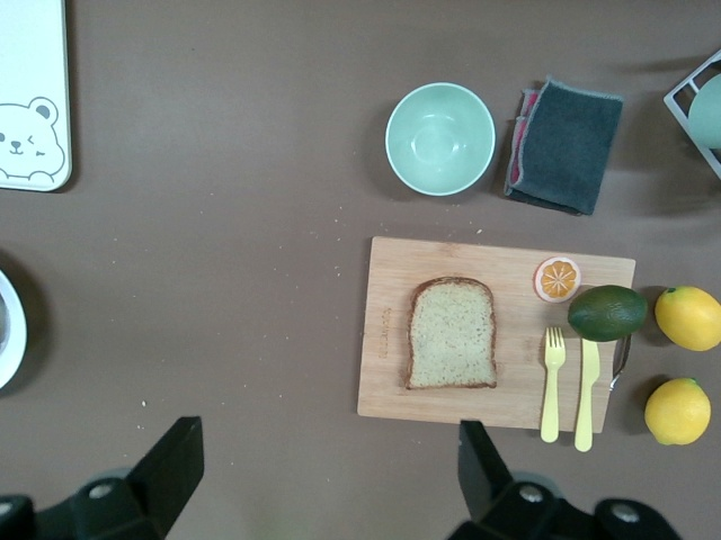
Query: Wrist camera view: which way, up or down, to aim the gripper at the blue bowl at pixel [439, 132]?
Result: up
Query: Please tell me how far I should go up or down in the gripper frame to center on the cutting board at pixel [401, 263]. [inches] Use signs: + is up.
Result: 1.0
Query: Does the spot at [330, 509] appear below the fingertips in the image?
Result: yes
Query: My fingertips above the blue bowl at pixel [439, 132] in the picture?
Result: no
